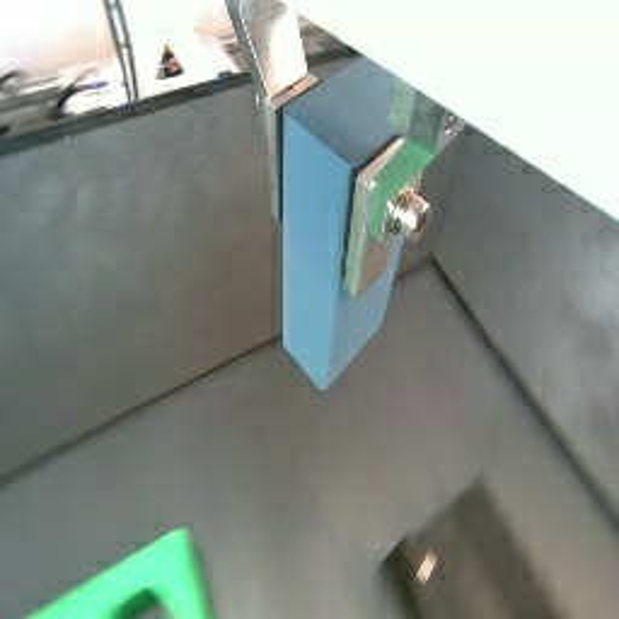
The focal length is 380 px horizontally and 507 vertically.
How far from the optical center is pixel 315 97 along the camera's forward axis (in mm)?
131

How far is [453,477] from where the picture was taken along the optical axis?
0.384 metres

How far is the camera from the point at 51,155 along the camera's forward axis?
0.340m

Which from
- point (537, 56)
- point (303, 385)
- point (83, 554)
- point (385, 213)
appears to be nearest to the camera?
point (537, 56)

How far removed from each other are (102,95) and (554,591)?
0.710m

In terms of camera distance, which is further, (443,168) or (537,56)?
(443,168)

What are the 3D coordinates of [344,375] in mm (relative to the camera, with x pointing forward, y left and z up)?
(432, -48, -55)

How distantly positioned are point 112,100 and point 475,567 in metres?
0.606

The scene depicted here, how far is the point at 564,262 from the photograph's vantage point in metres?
0.416

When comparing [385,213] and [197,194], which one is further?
[197,194]

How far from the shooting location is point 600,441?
1.245ft

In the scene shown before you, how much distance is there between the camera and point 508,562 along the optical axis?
1.067 ft

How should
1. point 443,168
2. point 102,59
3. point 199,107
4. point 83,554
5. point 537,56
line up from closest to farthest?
1. point 537,56
2. point 83,554
3. point 199,107
4. point 443,168
5. point 102,59

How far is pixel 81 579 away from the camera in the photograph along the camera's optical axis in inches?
12.86

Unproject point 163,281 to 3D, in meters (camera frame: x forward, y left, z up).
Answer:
(0.387, 0.142, 0.023)

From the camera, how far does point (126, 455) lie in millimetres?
377

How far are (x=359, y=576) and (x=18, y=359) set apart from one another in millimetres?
347

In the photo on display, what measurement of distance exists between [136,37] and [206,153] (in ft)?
0.646

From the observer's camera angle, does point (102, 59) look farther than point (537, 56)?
Yes

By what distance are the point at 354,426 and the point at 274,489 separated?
0.097 m

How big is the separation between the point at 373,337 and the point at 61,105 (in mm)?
546

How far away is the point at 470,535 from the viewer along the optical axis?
13.67 inches

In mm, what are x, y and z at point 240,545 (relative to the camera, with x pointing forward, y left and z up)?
(346, 57, -160)
